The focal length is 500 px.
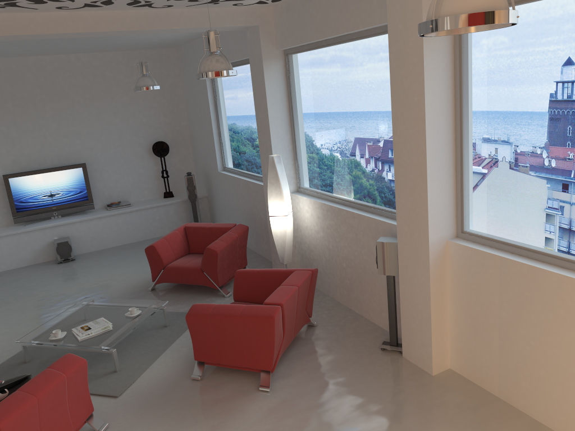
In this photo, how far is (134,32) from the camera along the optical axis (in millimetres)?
5484

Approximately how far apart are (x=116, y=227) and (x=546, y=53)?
7.84 m

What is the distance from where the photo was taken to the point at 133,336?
221 inches

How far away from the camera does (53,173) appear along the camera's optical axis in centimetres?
890

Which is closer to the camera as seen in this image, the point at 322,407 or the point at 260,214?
the point at 322,407

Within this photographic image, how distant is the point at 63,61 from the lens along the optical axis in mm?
8874

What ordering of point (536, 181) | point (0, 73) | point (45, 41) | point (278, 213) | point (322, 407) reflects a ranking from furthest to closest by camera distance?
point (0, 73)
point (45, 41)
point (278, 213)
point (322, 407)
point (536, 181)

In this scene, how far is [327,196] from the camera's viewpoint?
234 inches

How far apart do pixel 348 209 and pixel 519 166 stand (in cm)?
218

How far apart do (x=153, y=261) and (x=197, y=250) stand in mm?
686

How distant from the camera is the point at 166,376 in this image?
15.6 feet

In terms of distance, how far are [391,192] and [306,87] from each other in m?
1.84

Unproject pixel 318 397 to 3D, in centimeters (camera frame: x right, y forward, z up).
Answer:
(26, 421, -154)

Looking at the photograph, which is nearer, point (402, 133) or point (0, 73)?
point (402, 133)

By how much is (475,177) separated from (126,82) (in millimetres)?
7476

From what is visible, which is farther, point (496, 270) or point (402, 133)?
point (402, 133)

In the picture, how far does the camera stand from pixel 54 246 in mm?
8795

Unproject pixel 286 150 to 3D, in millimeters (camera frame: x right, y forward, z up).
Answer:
(-18, 6426, 837)

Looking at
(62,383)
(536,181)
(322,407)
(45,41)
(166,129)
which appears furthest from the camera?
(166,129)

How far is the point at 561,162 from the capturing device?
10.6ft

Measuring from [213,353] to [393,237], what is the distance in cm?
203

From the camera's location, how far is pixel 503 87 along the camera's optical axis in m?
3.51

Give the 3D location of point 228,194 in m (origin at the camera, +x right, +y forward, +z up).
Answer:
(-1.03, 8.75, 0.37)
